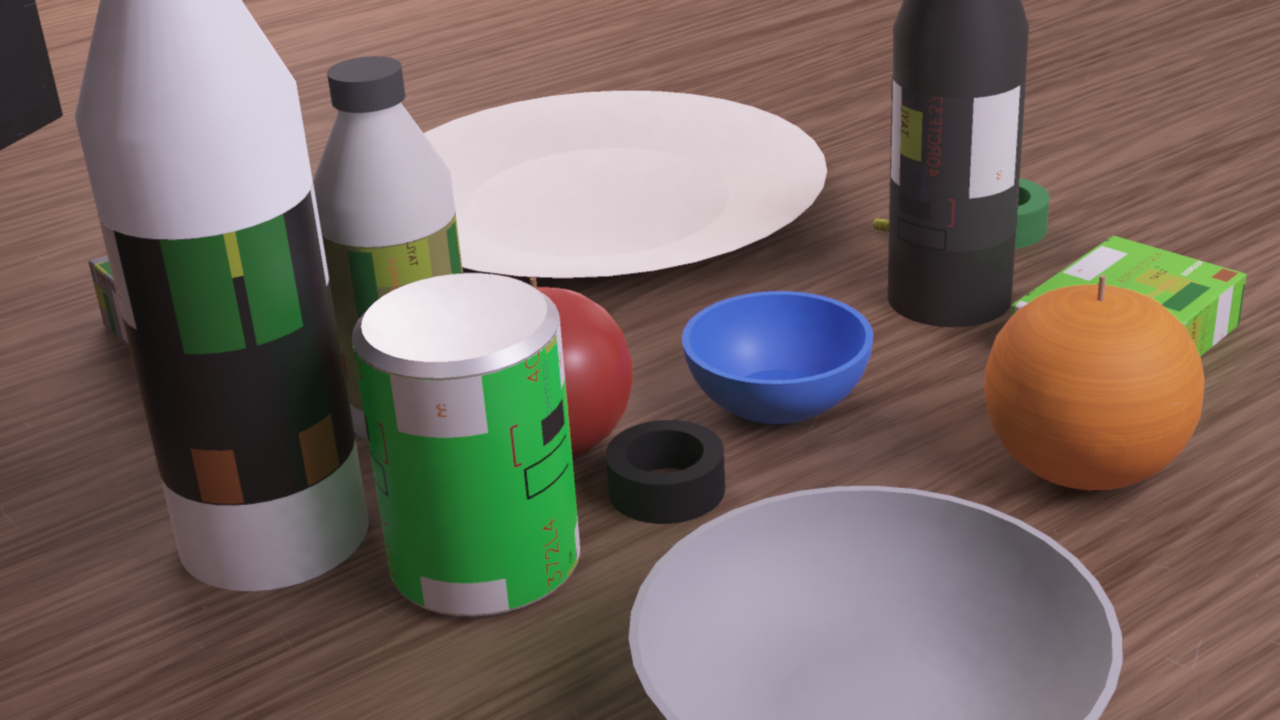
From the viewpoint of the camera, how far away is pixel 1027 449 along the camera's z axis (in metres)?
0.64

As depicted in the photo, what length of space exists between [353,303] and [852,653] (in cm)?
25.7

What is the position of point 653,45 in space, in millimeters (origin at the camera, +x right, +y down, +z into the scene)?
(9, -220, 1161)

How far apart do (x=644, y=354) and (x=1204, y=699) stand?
315mm

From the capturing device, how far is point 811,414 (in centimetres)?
70.5

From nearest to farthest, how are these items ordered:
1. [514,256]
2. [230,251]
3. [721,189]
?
[230,251] < [514,256] < [721,189]

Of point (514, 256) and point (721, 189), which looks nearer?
point (514, 256)

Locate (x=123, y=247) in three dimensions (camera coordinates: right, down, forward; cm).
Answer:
(-17.9, -3.9, 57.4)

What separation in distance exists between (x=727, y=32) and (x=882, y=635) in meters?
0.68

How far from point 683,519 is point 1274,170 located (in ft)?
1.50

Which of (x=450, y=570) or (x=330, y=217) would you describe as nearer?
(x=450, y=570)

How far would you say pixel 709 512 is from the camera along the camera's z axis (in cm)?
66.7

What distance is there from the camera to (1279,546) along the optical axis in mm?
627

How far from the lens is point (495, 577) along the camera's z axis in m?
0.60

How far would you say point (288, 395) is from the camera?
60.4 centimetres

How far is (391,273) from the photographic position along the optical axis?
68.2 centimetres

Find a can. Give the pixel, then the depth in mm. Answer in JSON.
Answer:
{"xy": [469, 442], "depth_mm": 573}

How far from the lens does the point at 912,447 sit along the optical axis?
0.70 m
